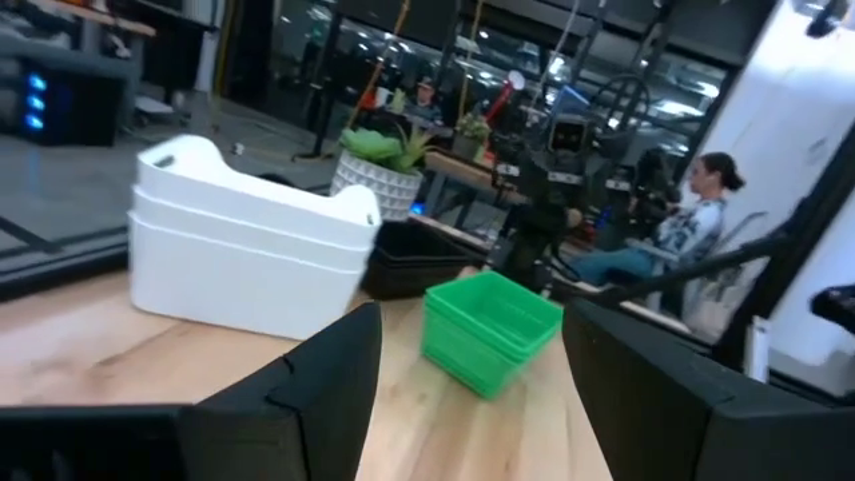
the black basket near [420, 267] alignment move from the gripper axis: 2.6 centimetres to the left, then 15.4 centimetres down
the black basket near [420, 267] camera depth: 53.6 centimetres
